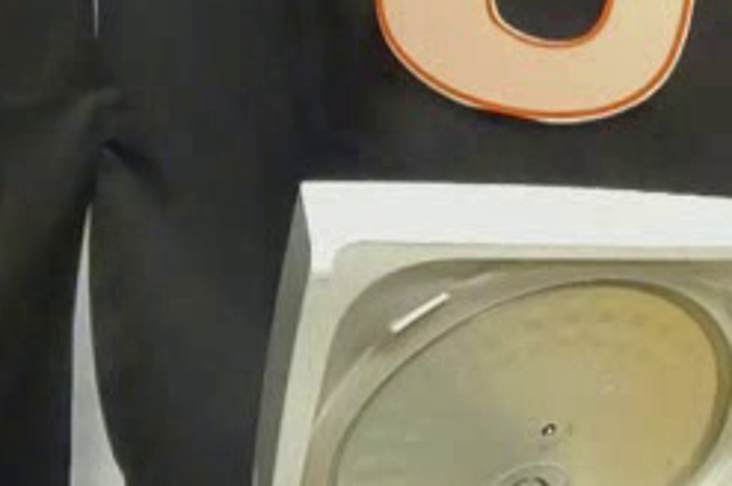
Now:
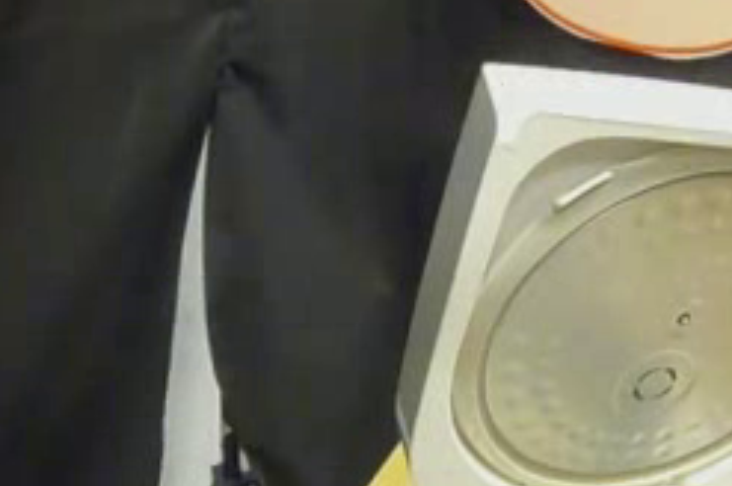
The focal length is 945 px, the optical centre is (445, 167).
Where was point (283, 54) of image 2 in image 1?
[162, 130]
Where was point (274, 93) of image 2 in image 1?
[155, 170]
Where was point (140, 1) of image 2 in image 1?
[8, 78]
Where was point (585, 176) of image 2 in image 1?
[420, 299]
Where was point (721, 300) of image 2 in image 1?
[589, 407]
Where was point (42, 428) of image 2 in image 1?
out of view
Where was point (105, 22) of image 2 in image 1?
out of view
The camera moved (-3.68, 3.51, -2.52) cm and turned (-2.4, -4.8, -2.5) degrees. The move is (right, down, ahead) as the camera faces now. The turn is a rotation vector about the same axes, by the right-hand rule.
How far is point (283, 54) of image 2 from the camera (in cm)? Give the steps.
Match in image 1: (162, 130)
Lens distortion: too large to triangulate
Depth ~ 96.6 cm
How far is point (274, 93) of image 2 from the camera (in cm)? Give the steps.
Match in image 1: (155, 170)
Lens distortion: too large to triangulate
Depth ~ 97.7 cm
